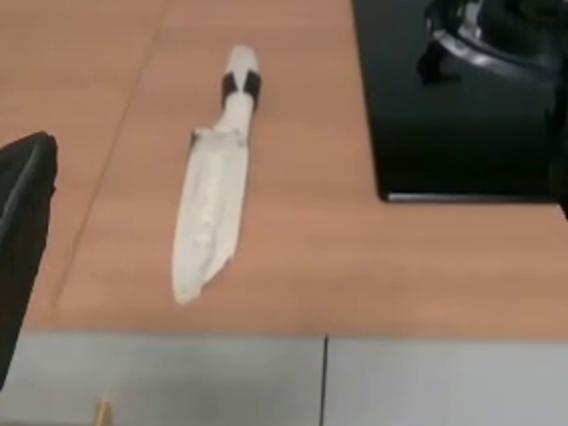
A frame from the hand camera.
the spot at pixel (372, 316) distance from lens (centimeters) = 38.0
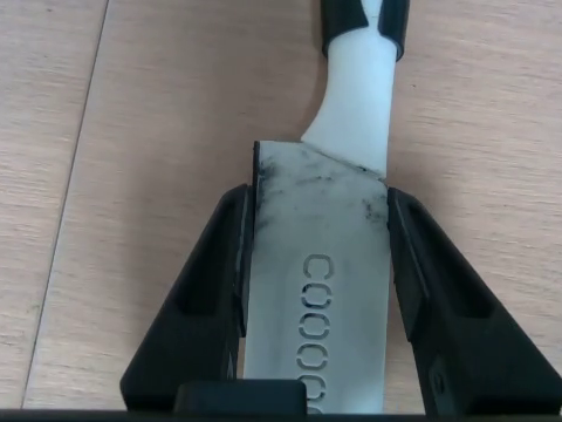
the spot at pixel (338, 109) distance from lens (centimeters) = 13.0
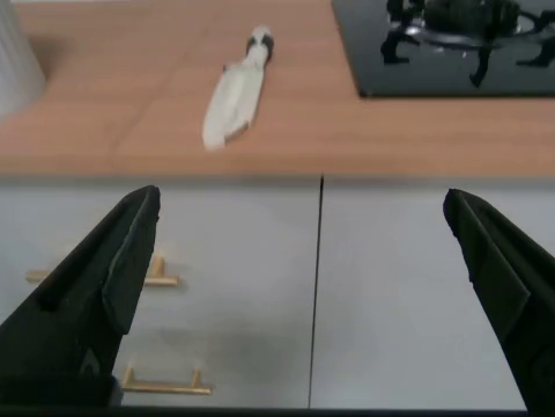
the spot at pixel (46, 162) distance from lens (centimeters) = 28.4
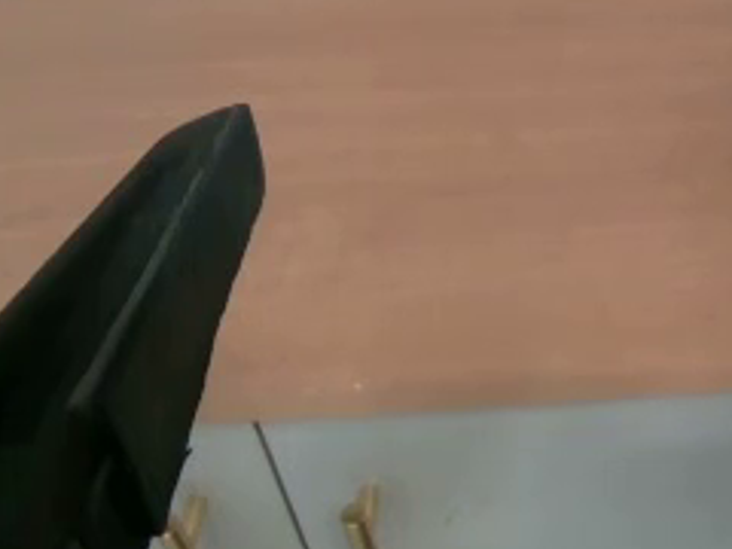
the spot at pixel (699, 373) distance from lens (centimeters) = 37.5
